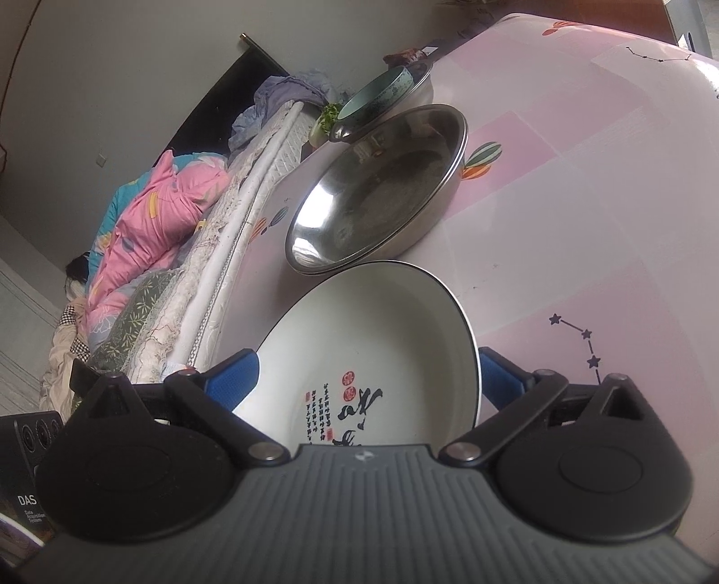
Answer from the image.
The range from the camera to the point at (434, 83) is 42.6 centimeters.
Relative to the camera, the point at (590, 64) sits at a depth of 21.4 centimeters.
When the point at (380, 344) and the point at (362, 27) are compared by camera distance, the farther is the point at (362, 27).
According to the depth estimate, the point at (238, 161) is 125.8 centimeters from the camera.
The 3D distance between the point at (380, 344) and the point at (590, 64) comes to 31.4 centimeters.
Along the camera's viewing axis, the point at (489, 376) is 10.9 centimeters out.
